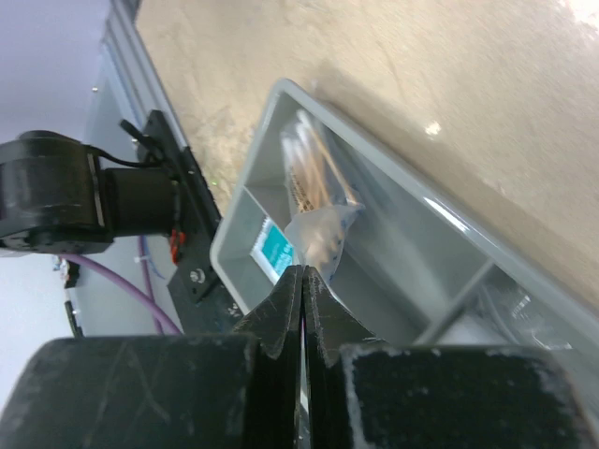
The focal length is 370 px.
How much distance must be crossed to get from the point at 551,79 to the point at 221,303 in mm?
279

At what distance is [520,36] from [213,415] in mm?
179

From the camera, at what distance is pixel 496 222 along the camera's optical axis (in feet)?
0.529

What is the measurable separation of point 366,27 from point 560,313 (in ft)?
0.552

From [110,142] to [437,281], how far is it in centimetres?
48.6

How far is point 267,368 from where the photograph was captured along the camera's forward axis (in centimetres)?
4.2

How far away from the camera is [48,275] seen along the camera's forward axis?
2.365 feet

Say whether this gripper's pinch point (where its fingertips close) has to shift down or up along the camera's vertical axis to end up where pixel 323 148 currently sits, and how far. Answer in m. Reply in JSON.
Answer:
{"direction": "up", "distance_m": 0.061}

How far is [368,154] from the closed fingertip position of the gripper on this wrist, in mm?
61

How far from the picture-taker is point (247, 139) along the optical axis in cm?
28.7

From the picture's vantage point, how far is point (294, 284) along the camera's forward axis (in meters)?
0.117

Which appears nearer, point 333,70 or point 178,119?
point 333,70

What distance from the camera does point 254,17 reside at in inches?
10.60

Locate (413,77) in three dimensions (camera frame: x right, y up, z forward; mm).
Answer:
(53, 77, 184)

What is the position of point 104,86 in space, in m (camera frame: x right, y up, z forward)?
(-0.277, 0.197, 0.498)

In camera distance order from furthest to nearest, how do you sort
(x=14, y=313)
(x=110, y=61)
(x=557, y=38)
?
(x=14, y=313)
(x=110, y=61)
(x=557, y=38)

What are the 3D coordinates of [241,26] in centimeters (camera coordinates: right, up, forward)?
(-5.0, 15.7, 28.1)

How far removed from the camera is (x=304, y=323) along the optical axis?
0.090 metres

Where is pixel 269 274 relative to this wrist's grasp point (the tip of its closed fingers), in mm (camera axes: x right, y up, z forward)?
(-27, -15, 124)

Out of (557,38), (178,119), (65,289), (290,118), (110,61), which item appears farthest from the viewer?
(65,289)

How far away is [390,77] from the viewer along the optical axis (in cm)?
19.2

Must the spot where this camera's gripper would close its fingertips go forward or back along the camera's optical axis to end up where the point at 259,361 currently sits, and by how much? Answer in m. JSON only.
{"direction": "back", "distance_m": 0.109}

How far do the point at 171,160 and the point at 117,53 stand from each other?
0.218 metres

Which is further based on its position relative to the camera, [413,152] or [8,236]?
[8,236]

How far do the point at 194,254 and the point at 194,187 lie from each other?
6.2cm

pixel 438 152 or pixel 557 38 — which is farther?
pixel 438 152

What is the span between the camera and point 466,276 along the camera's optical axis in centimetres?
17.1
